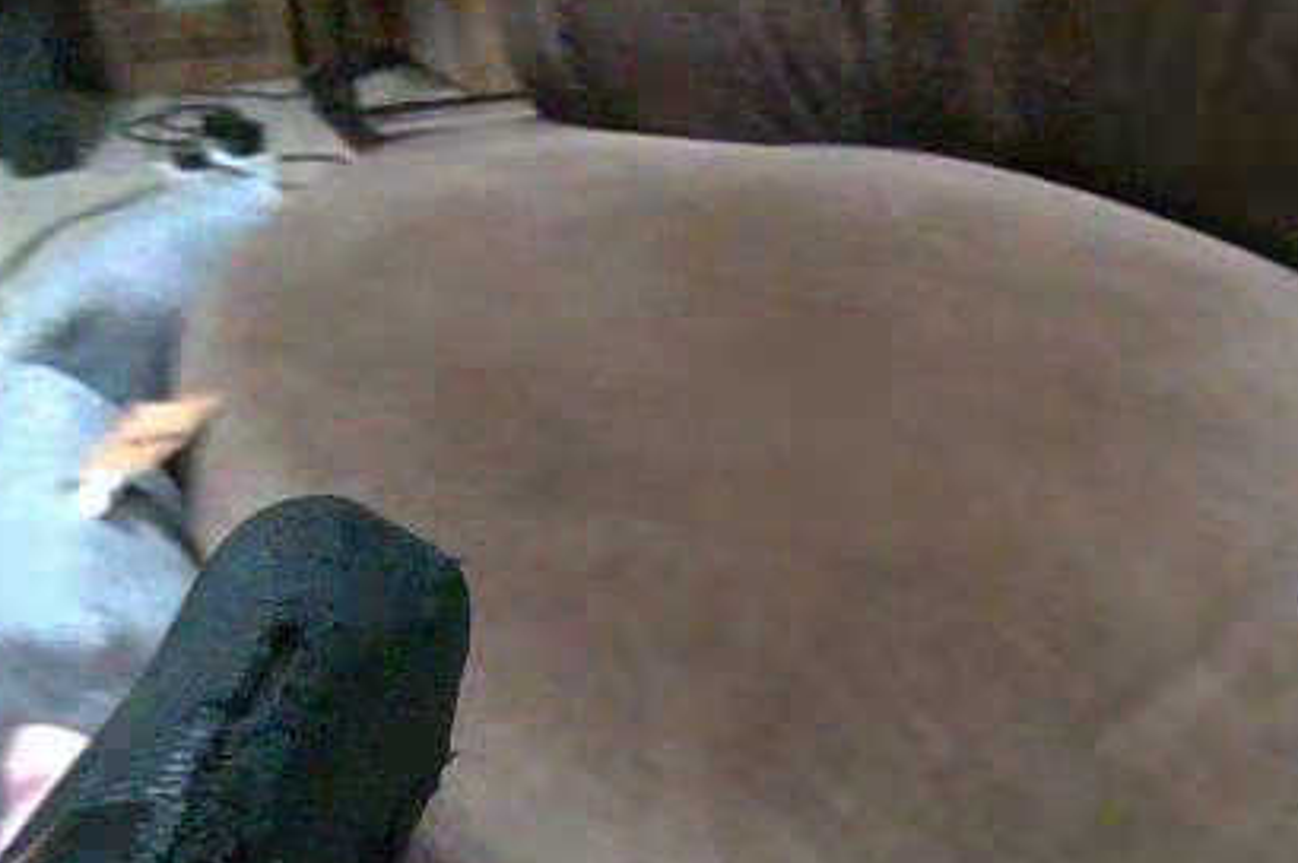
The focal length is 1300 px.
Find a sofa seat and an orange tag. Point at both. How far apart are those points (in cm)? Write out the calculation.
Sofa seat: pixel (887, 493), depth ≈ 40.4 cm
Orange tag: pixel (160, 429), depth ≈ 48.6 cm
Difference in the image plane ≈ 26.9 cm
Depth difference = 48.6 - 40.4 = 8.2 cm
Total distance = √(difference in the image plane² + depth difference²) = √(26.9² + 8.2²) = 28.1 cm
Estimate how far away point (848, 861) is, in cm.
31.1
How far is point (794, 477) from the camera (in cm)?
40.8
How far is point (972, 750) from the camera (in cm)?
33.0
